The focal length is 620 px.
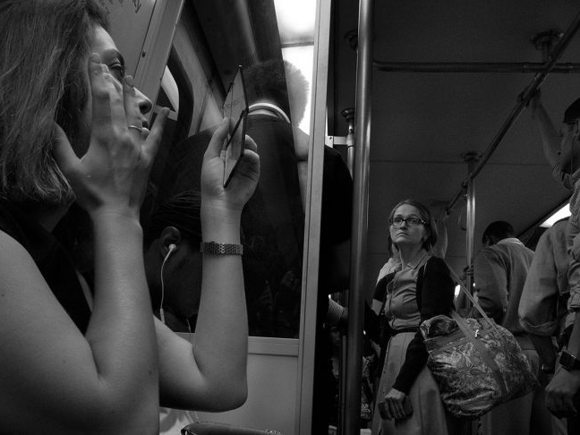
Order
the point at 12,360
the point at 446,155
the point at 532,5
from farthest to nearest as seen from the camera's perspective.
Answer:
the point at 446,155
the point at 532,5
the point at 12,360

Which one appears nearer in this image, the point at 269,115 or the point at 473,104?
the point at 269,115

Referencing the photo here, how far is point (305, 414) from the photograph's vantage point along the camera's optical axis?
5.21ft

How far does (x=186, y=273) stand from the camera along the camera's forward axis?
5.43 ft

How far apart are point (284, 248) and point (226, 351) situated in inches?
30.8

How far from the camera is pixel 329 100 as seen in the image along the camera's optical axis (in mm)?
4562

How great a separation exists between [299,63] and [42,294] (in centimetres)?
137

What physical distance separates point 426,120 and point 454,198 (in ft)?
6.85

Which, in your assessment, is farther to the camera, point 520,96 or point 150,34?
point 520,96

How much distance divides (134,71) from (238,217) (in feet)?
1.83

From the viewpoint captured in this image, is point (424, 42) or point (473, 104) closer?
point (424, 42)

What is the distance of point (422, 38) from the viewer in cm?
431

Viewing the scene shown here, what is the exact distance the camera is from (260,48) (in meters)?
1.88

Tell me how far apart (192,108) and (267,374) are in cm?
76

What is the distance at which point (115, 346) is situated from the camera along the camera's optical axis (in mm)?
684

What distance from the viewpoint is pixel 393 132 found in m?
5.87

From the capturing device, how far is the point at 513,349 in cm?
218

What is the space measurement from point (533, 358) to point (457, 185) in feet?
15.7

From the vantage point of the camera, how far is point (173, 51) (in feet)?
5.41

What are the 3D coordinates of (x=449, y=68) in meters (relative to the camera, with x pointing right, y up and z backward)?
(0.91, 0.85, -3.53)

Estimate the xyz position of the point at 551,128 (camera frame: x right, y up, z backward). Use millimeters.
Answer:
(1417, 482, -3366)

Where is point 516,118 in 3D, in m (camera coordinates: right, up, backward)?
(1.68, 0.74, -4.63)

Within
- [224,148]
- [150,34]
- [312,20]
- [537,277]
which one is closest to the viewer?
[224,148]
